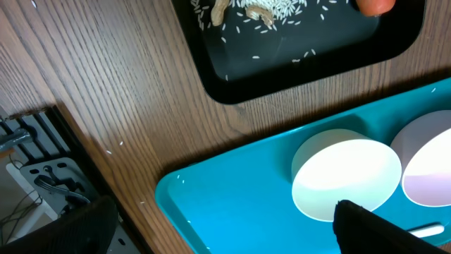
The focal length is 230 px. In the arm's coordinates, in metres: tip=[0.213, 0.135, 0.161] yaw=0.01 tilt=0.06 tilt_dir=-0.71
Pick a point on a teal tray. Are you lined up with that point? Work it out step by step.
Teal tray: pixel (224, 201)
Where the gripper would land: (219, 90)
Offset right in the image ≈ 0.007 m
Offset up in the image ≈ -0.175 m
Image right, in the arm's axes = (cos(yaw), sin(yaw)) = (cos(0.01), sin(0.01)) = (1.000, 0.010)
Image up, in the arm's axes = (-sin(yaw), cos(yaw)) = (-0.010, 1.000)
Move = offset right * image right + offset up * image up = 0.007 * (1.000, 0.010) + (-0.175) * (-0.010, 1.000) = (0.009, -0.175) m
Target = tip + move = (0.213, 0.135) + (0.009, -0.175) = (0.222, -0.040) m
Length of the move = sqrt(0.009^2 + (-0.175)^2) = 0.175 m
Lined up (within 0.02 m)? 0.175 >= 0.02, so no
